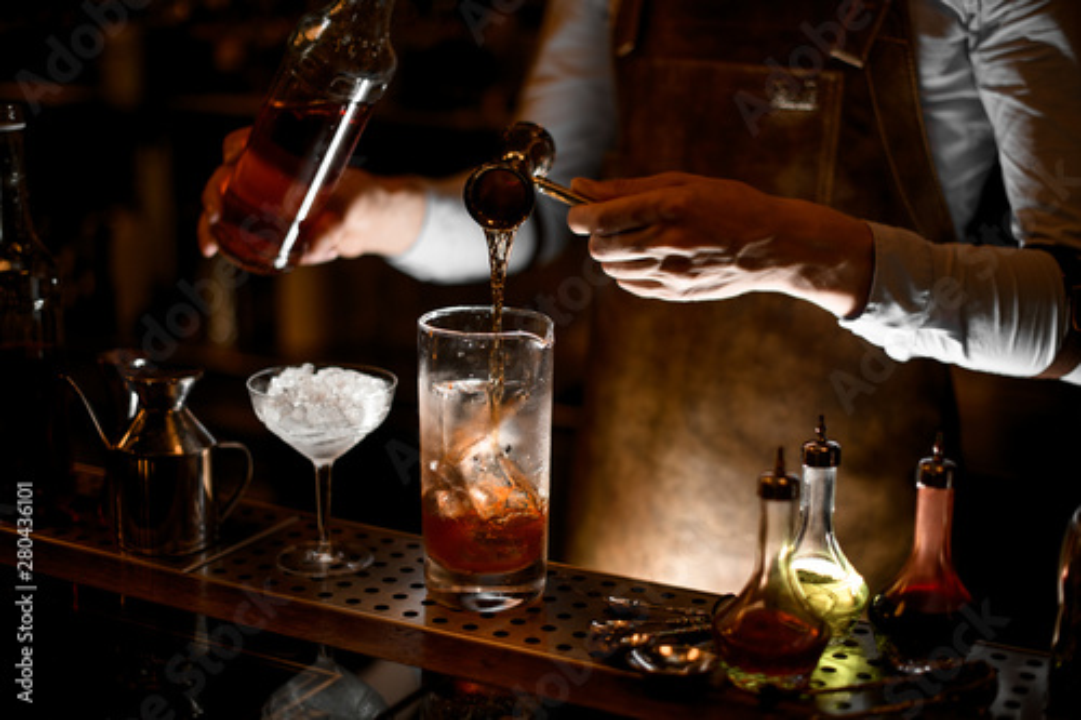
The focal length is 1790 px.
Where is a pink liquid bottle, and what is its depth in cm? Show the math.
Location: (926, 580)
Opposite edges: (913, 671), (941, 437)
Apparent size = √((941 − 913)² + (671 − 437)²) = 236 px
Actual size ≈ 13.9 cm
Depth = focal length × actual size / apparent size = 1790 × 13.9 / 236 = 105.4 cm
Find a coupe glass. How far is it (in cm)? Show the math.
Location: (323, 442)
Opposite edges: (321, 366), (323, 576)
Apparent size = √((323 − 321)² + (576 − 366)²) = 210 px
Actual size ≈ 14.0 cm
Depth = focal length × actual size / apparent size = 1790 × 14.0 / 210 = 119.3 cm
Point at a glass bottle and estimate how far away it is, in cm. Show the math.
Location: (770, 602)
Opposite edges: (762, 688), (781, 450)
Apparent size = √((781 − 762)² + (688 − 450)²) = 239 px
Actual size ≈ 13.7 cm
Depth = focal length × actual size / apparent size = 1790 × 13.7 / 239 = 102.6 cm
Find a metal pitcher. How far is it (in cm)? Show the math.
Location: (165, 468)
Opposite edges: (150, 364), (178, 554)
Apparent size = √((178 − 150)² + (554 − 364)²) = 192 px
Actual size ≈ 12.9 cm
Depth = focal length × actual size / apparent size = 1790 × 12.9 / 192 = 120.3 cm
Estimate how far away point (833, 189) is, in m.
1.482
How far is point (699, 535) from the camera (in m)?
1.578
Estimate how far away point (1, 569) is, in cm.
119.0
